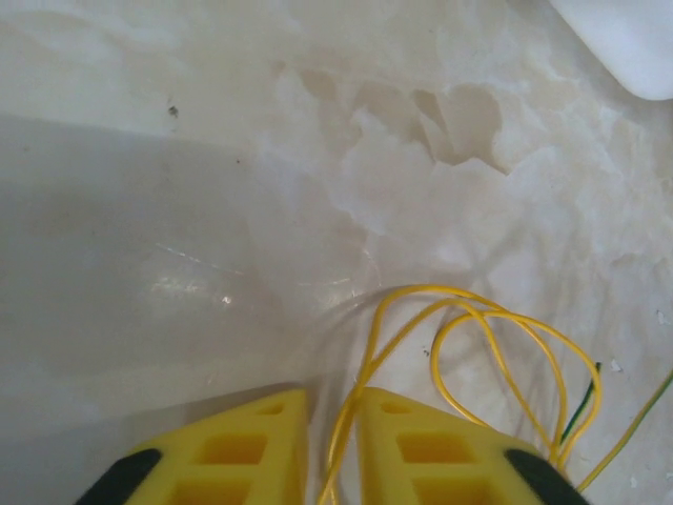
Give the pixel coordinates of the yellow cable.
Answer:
(442, 291)

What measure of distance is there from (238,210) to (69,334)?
38mm

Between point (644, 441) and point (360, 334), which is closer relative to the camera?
point (360, 334)

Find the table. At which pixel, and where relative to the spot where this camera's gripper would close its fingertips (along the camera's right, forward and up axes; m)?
(211, 210), offset (-0.025, -0.009, 0.044)

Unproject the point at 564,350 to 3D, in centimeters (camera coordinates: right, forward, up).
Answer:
(8.8, 15.5, -3.6)

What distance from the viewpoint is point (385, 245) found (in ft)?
0.358

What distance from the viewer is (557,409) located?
0.496 feet

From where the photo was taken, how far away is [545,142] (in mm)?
151

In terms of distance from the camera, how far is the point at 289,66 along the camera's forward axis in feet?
0.313

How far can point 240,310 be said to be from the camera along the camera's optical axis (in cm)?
8.8

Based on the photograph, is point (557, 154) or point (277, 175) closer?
point (277, 175)

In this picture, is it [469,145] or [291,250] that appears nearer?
[291,250]

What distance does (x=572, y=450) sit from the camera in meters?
0.156

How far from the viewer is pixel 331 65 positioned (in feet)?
0.334

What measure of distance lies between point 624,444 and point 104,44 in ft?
0.760

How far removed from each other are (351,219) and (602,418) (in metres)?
0.146

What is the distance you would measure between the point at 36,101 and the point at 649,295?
243 millimetres

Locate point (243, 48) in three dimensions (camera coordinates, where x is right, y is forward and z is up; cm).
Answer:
(-1.9, 9.0, 4.5)

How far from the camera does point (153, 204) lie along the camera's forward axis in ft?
0.259
